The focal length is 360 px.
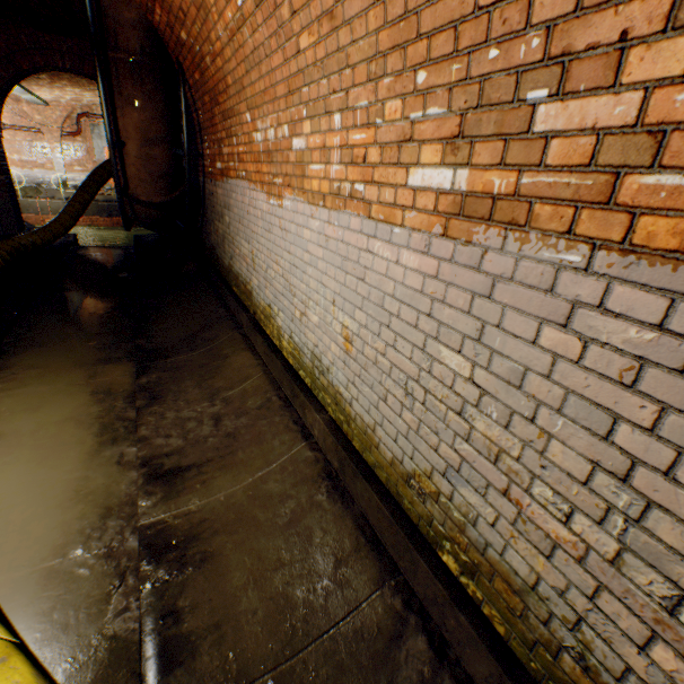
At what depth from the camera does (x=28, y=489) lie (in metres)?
2.88

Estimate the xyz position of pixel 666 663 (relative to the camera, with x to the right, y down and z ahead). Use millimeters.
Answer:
(931, 922, 1021)

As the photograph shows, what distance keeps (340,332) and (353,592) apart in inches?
63.1

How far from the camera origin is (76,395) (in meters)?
4.08

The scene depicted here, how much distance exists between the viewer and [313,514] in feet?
8.09

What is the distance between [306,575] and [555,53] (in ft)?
8.66

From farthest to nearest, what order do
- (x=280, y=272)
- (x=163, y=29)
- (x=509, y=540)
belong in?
(x=163, y=29)
(x=280, y=272)
(x=509, y=540)

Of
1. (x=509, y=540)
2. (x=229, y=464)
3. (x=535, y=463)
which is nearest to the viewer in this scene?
(x=535, y=463)

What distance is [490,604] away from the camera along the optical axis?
161 cm

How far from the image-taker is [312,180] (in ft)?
8.82

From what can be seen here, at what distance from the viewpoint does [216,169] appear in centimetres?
582

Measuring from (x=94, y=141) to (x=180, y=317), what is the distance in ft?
68.7

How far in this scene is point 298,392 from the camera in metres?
3.29

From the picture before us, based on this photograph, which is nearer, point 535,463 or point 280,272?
point 535,463

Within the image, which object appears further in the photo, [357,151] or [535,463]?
[357,151]

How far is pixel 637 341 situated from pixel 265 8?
10.3 ft

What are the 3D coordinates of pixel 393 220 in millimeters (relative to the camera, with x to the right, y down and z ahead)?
(267, -629, 1893)

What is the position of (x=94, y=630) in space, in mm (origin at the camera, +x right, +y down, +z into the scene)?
(-1428, 1664, 2045)

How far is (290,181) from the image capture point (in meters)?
3.07

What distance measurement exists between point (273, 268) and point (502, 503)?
3.10 meters

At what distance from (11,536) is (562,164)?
381cm

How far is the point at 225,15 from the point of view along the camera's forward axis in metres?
3.25

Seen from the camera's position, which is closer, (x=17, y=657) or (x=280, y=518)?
(x=17, y=657)
